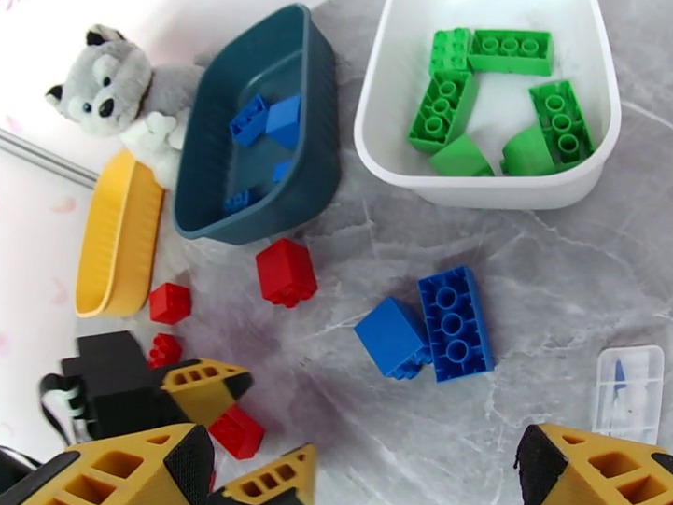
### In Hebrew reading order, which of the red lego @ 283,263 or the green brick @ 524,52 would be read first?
the green brick

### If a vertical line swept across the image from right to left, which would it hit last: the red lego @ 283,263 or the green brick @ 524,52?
the red lego

